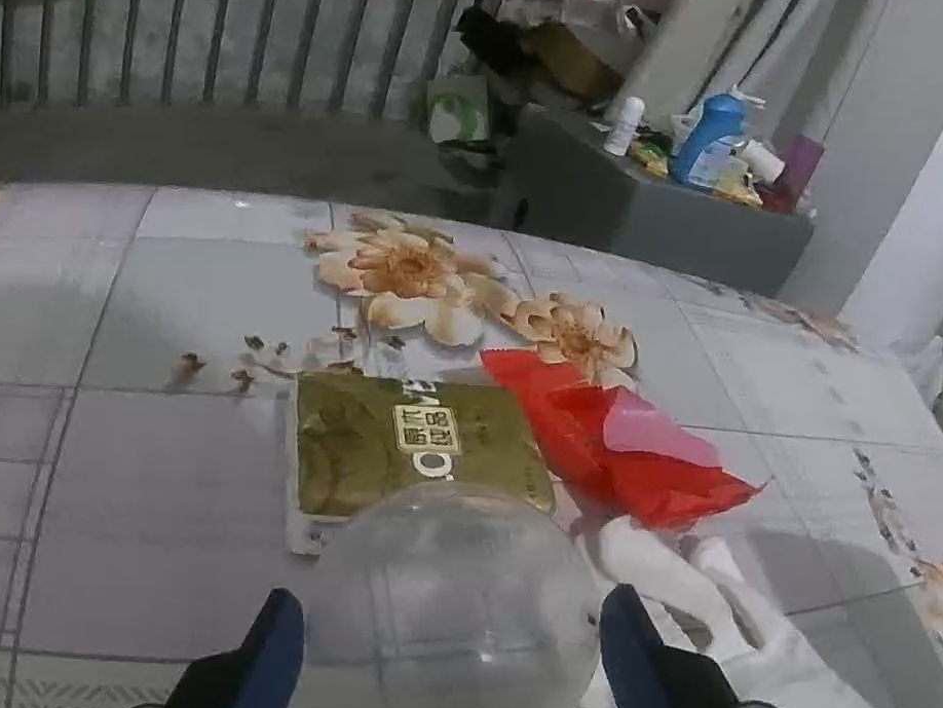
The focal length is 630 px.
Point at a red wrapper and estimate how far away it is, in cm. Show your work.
Position in the image: (658, 489)
Edges: (481, 353), (703, 516)
Size in pixels = sqrt((703 - 481)**2 + (516 - 353)**2) = 275 px
Physical size ~ 9.7 cm
Distance from the camera = focal length * physical size / size in pixels = 630 * 9.7 / 275 = 22.2 cm
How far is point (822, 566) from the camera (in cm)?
23.6
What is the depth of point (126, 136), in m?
1.508
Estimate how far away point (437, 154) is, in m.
1.900
